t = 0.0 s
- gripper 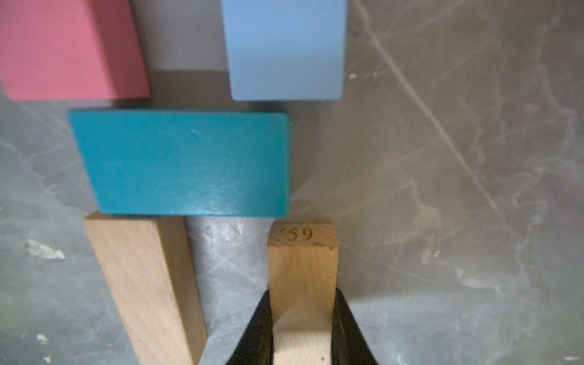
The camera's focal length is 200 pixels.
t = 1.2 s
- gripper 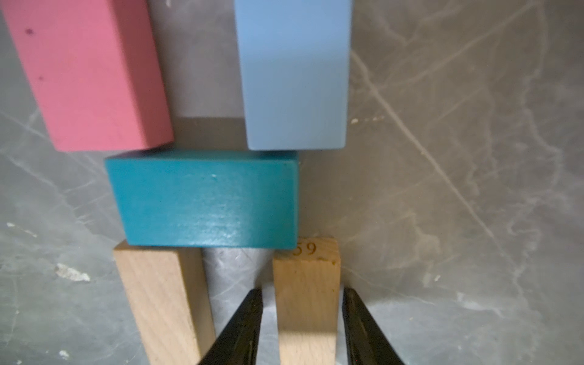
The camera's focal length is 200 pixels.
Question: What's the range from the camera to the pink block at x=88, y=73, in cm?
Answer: About 5.5 centimeters

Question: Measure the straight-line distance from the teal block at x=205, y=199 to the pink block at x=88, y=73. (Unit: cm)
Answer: About 4.3 centimeters

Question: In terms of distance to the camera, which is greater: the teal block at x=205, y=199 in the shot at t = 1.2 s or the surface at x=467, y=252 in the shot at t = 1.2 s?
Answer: The surface at x=467, y=252 in the shot at t = 1.2 s

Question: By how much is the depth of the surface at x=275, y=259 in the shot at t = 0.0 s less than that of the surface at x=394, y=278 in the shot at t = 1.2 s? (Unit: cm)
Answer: 2.2 centimeters

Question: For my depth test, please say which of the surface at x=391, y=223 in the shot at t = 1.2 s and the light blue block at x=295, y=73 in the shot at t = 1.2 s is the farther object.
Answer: The surface at x=391, y=223 in the shot at t = 1.2 s

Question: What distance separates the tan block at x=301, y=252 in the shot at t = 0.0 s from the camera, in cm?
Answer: About 7.0 centimeters

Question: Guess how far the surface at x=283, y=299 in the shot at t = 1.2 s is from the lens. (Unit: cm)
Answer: About 7.9 centimeters

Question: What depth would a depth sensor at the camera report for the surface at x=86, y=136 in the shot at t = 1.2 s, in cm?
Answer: About 6.0 centimeters

